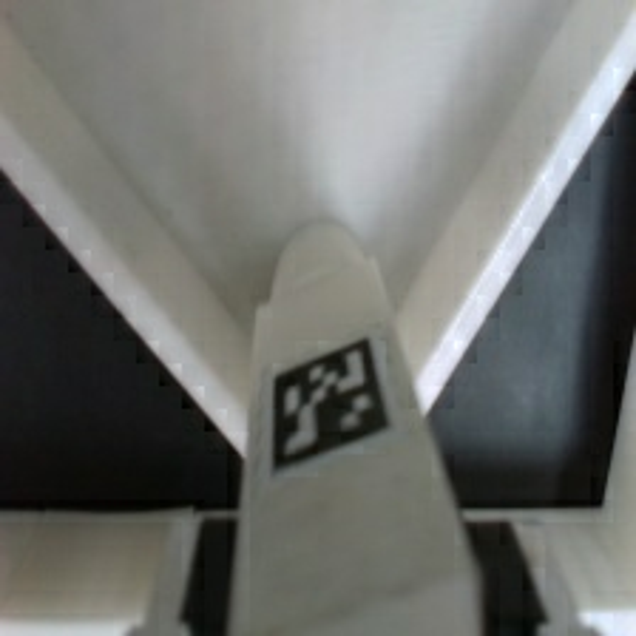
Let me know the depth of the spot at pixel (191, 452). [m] around 0.153 m
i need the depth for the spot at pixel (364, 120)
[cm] around 12.9 cm
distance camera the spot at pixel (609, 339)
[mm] around 152 mm
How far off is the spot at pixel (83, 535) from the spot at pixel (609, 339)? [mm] around 180 mm
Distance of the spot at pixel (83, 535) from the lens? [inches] around 5.9 in
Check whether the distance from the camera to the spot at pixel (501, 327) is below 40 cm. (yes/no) yes
